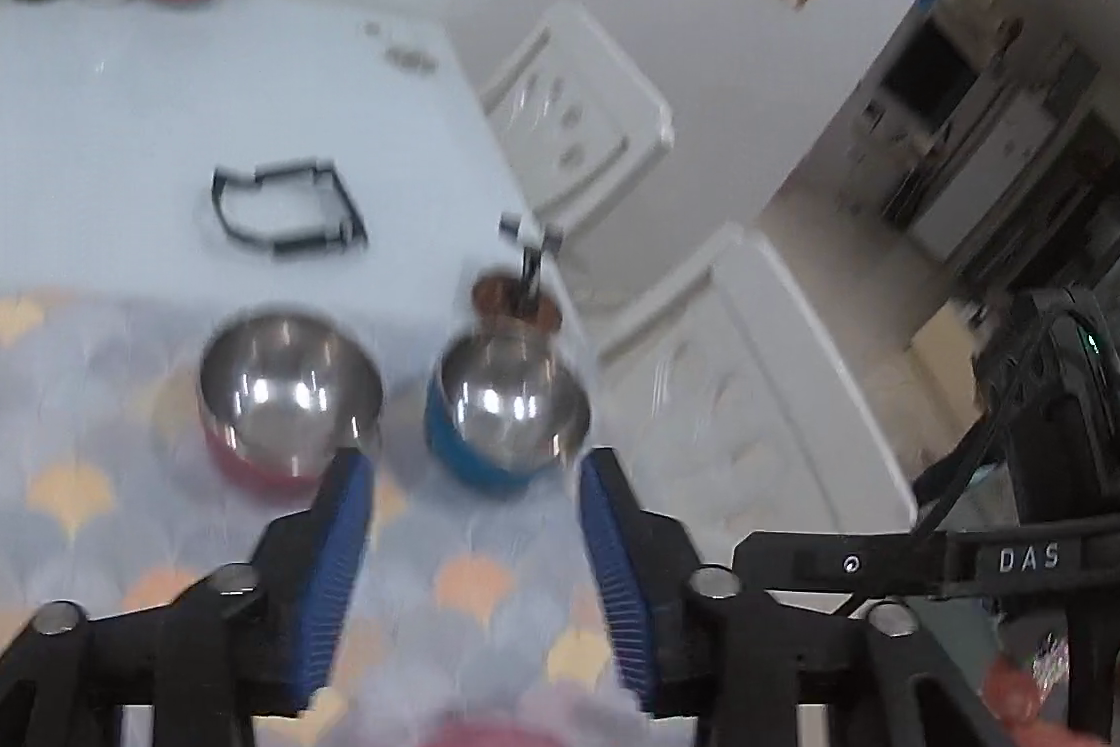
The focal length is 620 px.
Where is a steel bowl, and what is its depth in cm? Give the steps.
Position in the image: (506, 413)
Endpoints: (460, 338), (540, 472)
Apparent size = √((540 − 460)² + (472 − 338)²) = 156 px
Physical size ≈ 11.0 cm
Depth = focal length × physical size ÷ apparent size = 620 × 11.0 ÷ 156 = 43.7 cm
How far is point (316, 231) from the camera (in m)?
0.52
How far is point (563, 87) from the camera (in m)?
0.82
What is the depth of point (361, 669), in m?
0.31
